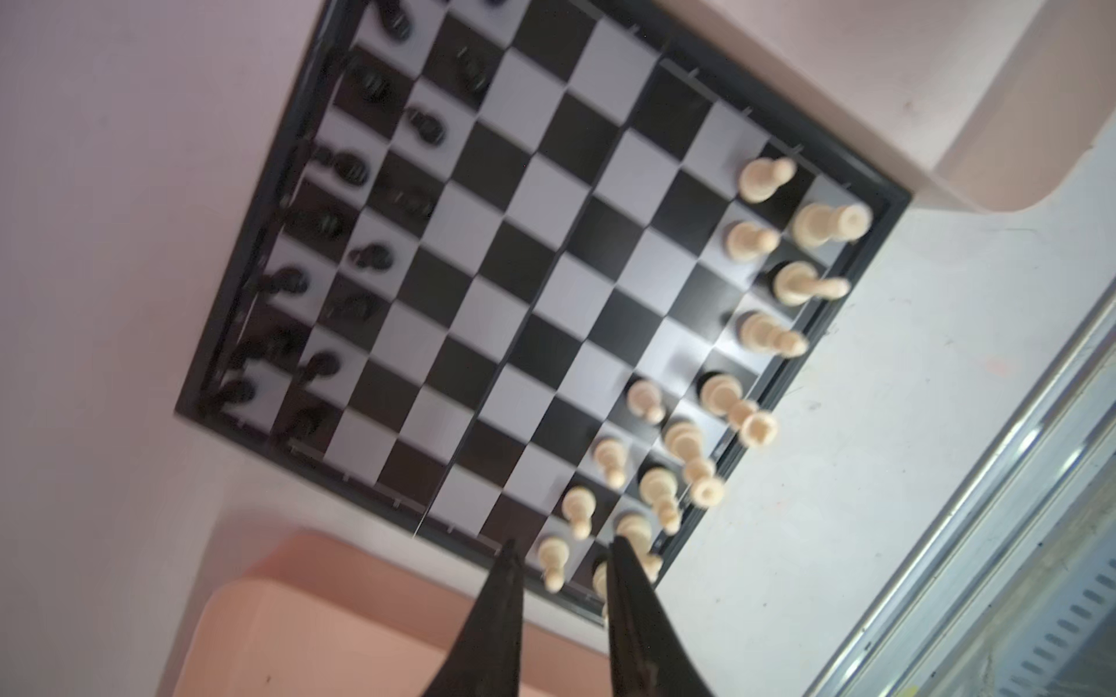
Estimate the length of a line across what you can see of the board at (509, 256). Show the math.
Actual size: about 24.7 cm
Edges: (277, 136), (778, 397)
Size in the image = sqrt((778 - 277)^2 + (397 - 136)^2) = 565 px
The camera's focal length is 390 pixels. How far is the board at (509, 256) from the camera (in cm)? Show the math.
Depth = focal length * actual size / size in the image = 390 * 24.7 / 565 = 17.0 cm
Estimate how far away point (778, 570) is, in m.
0.233
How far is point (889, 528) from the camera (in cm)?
22.9
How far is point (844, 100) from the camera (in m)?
0.181
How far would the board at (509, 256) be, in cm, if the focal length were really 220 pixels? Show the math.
Depth = focal length * actual size / size in the image = 220 * 24.7 / 565 = 9.6 cm
